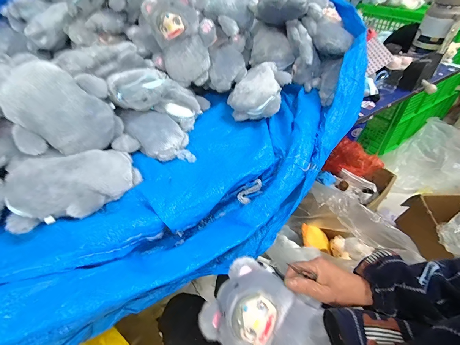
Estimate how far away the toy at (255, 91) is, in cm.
60.1
